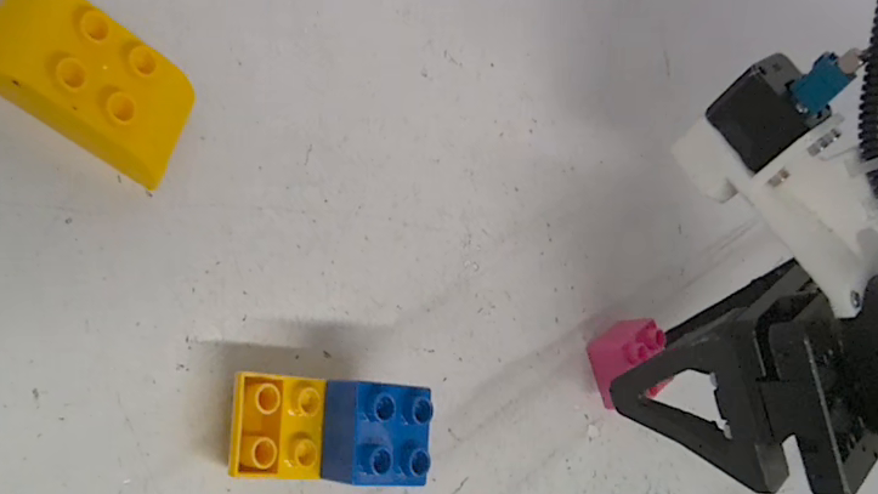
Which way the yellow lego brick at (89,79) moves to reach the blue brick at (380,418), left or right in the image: right.
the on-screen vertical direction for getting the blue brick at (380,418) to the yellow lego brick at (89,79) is up
